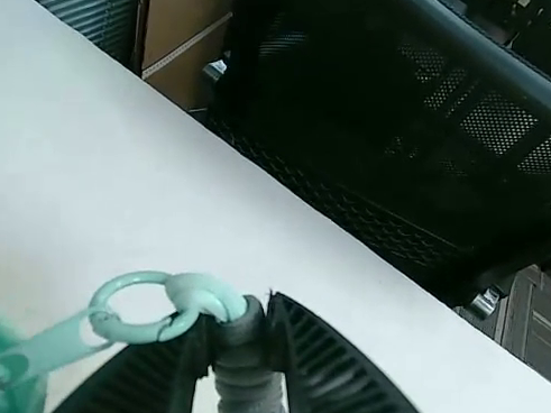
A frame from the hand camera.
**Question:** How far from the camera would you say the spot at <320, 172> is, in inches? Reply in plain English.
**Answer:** The spot at <320, 172> is at a depth of 24.8 in.

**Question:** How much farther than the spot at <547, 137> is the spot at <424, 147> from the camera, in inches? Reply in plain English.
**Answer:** The distance from the camera to the spot at <424, 147> exceeds that to the spot at <547, 137> by 3.8 in.

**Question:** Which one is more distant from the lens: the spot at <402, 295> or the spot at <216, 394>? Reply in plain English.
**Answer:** Between the spot at <402, 295> and the spot at <216, 394>, the greater distance from the camera belongs to the spot at <402, 295>.

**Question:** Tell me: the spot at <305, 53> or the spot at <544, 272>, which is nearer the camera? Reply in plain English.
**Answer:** From the camera's viewpoint, the closer of the spot at <305, 53> and the spot at <544, 272> is the spot at <305, 53>.

